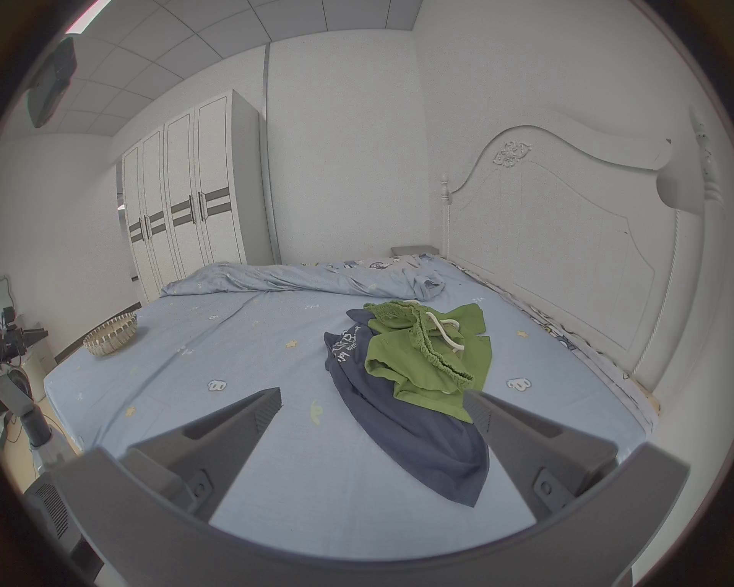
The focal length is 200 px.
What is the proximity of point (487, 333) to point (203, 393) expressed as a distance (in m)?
0.69

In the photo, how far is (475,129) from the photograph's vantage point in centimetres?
72.6

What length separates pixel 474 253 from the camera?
0.95 metres

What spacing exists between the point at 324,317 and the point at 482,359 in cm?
45.8

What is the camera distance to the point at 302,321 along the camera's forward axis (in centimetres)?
60.2

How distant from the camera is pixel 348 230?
1.85 m

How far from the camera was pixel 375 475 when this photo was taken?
0.20 m

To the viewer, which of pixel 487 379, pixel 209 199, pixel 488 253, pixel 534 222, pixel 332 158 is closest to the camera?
pixel 487 379

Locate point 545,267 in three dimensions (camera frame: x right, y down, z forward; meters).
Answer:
(0.580, -0.087, 0.502)

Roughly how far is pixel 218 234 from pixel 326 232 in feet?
3.18

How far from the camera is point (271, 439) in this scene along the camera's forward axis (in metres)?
0.24

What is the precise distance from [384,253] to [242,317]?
4.900ft

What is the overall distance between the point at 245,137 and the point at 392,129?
4.311 ft

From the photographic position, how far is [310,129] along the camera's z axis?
1.50 meters

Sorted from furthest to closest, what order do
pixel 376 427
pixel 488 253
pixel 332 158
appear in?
pixel 332 158 > pixel 488 253 > pixel 376 427

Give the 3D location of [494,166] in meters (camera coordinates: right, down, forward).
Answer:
(0.550, -0.548, 0.661)

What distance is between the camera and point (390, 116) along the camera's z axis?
4.761 feet

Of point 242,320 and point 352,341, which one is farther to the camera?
point 242,320

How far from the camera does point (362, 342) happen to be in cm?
40.2

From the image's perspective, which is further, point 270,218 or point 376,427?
point 270,218

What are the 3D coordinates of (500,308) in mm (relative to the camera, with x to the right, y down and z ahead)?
(452, 46, 587)

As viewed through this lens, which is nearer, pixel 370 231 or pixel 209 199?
pixel 209 199

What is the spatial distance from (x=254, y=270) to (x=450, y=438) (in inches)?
43.78
